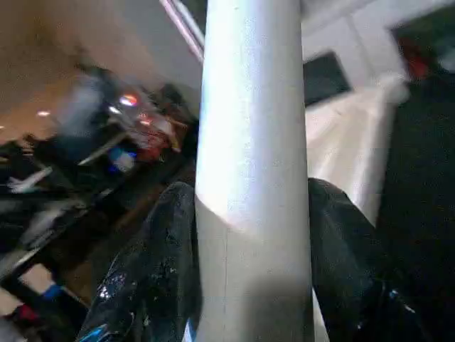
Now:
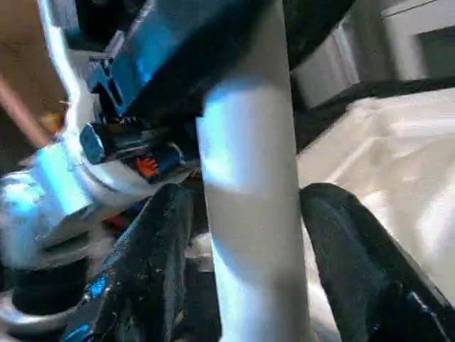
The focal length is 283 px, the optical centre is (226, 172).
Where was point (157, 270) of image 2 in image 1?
on the gripper
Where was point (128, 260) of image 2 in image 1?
on the gripper
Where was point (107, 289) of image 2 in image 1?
on the gripper
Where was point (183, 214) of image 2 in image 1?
on the gripper
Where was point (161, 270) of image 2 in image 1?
on the gripper
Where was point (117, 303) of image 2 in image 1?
on the gripper
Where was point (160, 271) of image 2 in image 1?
on the gripper
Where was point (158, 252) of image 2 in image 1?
on the gripper
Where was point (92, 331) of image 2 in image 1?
on the gripper
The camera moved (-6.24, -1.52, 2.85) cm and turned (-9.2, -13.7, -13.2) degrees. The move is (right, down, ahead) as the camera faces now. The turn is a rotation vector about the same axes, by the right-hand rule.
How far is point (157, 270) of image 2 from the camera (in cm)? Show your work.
Match in image 1: it moves with the camera, so can't triangulate
Depth by eye ~ 6.7 cm
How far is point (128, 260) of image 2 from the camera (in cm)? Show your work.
Match in image 1: it moves with the camera, so can't triangulate
Depth by eye ~ 6.4 cm
